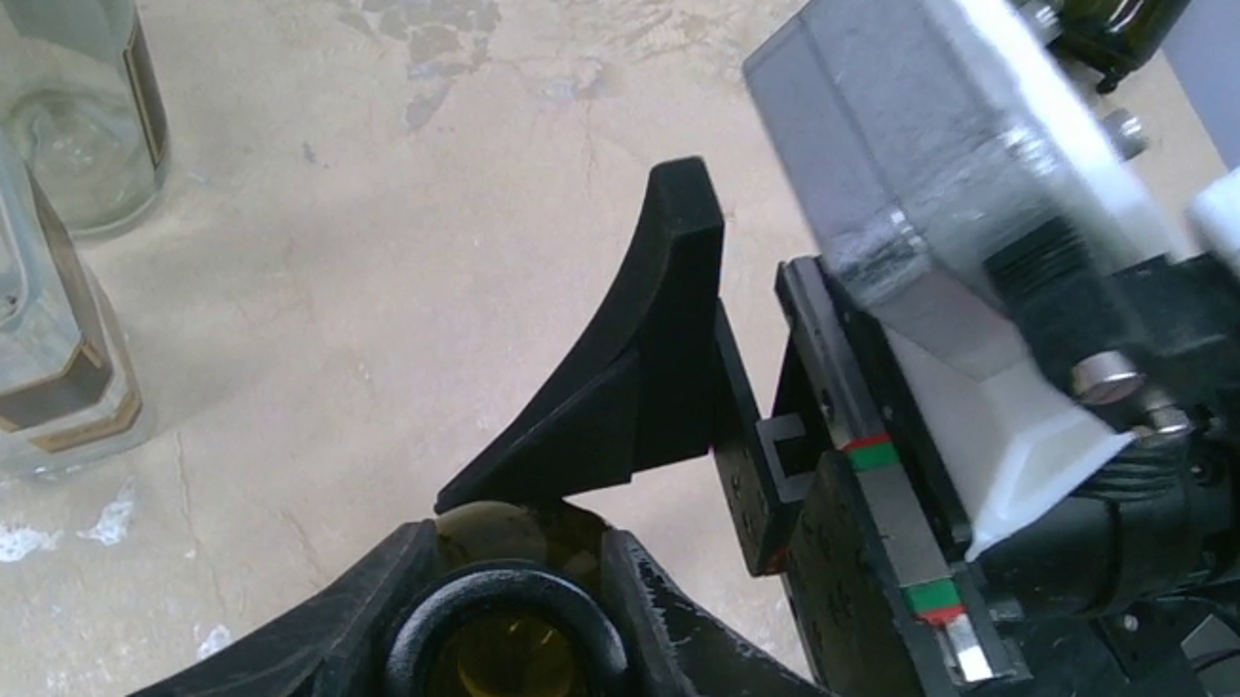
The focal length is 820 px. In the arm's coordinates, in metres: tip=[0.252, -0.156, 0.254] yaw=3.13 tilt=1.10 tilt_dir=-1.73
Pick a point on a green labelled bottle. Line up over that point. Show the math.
Green labelled bottle: pixel (14, 14)
Spot straight below the gripper: (384, 581)
Error right in the image ≈ -0.128 m
Error up in the image ≈ 0.152 m
Image right, in the arm's axes = (cos(yaw), sin(yaw)) = (cos(3.13), sin(3.13)) = (-1.000, 0.012)
Image up, in the arm's axes = (-sin(yaw), cos(yaw)) = (-0.012, -1.000)
Move = error right × image right + error up × image up = -0.128 × (-1.000, 0.012) + 0.152 × (-0.012, -1.000) = (0.126, -0.154) m
Goal = tip + move = (0.252, -0.156) + (0.126, -0.154) = (0.378, -0.310) m
Length of the move = √(0.126² + (-0.154)²) = 0.199 m
Lined up already (within 0.02 m)? 0.199 ≥ 0.02, so no
